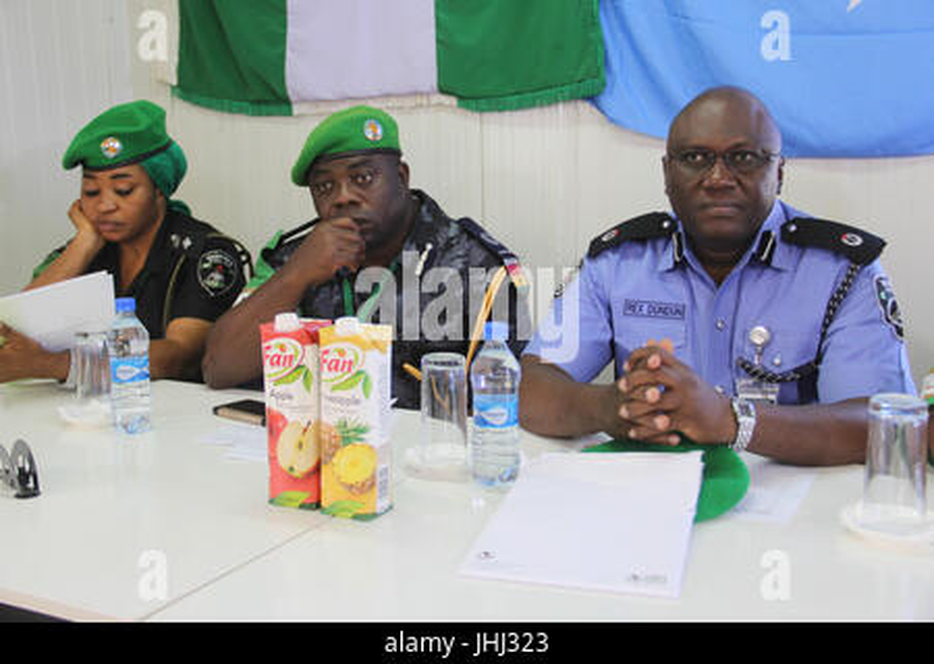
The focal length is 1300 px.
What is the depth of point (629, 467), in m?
1.474
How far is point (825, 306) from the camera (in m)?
1.826
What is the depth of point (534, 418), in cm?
169.7
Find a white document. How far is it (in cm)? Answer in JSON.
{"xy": [594, 523], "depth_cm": 134.8}
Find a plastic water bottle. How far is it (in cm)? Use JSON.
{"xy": [495, 411], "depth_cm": 147.7}
